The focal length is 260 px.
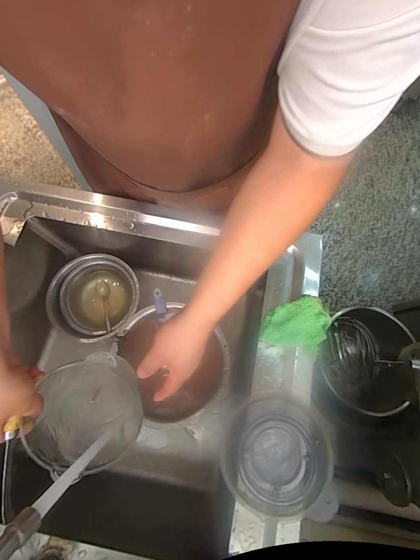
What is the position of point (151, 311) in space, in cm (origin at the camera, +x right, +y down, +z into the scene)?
(-14.1, 7.8, 64.1)

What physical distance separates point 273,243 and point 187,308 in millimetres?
142

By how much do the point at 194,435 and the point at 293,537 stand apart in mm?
293

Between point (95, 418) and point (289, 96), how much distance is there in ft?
1.812

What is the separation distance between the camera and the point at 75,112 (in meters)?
0.266

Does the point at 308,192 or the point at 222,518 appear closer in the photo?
the point at 308,192

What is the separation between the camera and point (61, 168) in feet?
4.922

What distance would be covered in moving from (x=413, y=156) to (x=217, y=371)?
180.6 cm

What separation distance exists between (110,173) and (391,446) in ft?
3.277

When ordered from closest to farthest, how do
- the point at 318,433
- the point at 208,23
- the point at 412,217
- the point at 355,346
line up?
the point at 208,23, the point at 318,433, the point at 355,346, the point at 412,217

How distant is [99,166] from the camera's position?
522mm

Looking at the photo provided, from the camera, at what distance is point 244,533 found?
0.402m

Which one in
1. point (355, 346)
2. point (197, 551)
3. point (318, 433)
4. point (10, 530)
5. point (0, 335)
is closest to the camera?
point (10, 530)

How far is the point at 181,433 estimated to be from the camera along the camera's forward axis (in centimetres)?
65.0

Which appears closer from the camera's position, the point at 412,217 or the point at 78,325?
the point at 78,325

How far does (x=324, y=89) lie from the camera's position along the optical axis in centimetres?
19.6

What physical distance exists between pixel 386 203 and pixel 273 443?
60.79 inches

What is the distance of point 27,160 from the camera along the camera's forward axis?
149.8cm

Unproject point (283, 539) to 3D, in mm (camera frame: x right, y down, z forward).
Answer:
(111, 393, 401)

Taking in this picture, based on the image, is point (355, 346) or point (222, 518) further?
point (355, 346)

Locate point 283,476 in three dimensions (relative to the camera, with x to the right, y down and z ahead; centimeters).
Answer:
(11.6, 30.7, 41.4)

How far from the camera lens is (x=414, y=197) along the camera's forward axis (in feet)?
4.884

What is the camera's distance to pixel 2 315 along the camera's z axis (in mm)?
334
